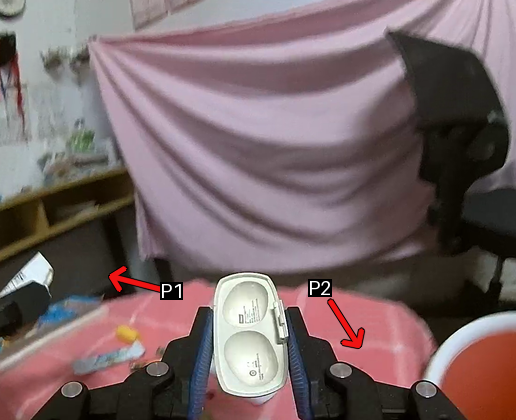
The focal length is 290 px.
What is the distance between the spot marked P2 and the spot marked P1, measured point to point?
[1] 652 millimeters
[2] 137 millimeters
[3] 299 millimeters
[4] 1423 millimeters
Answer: 4
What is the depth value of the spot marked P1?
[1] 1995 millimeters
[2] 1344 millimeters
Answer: 2
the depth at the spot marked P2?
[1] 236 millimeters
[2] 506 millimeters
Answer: 1
